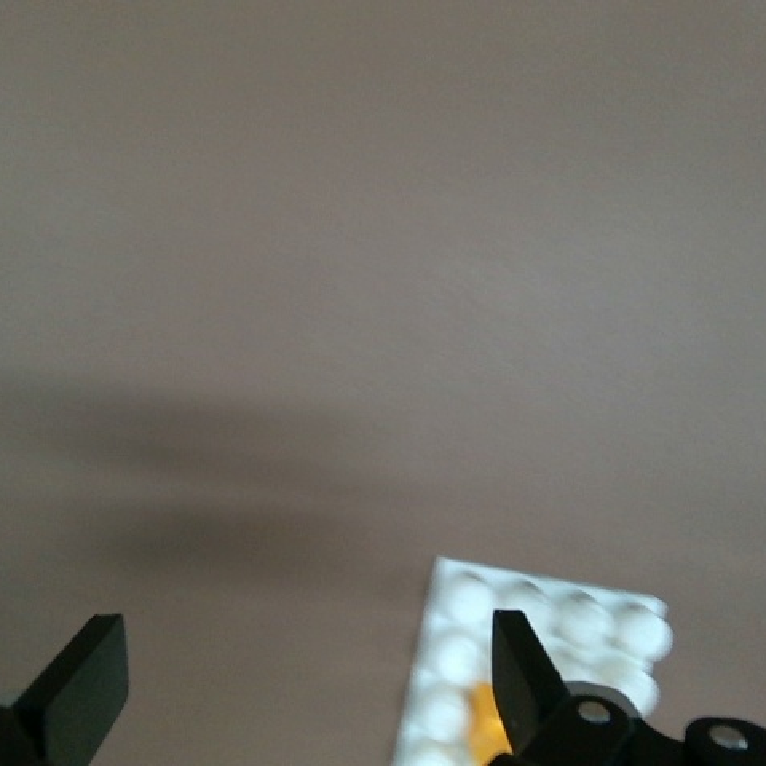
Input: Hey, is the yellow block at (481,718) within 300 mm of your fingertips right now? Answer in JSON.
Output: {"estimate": true}
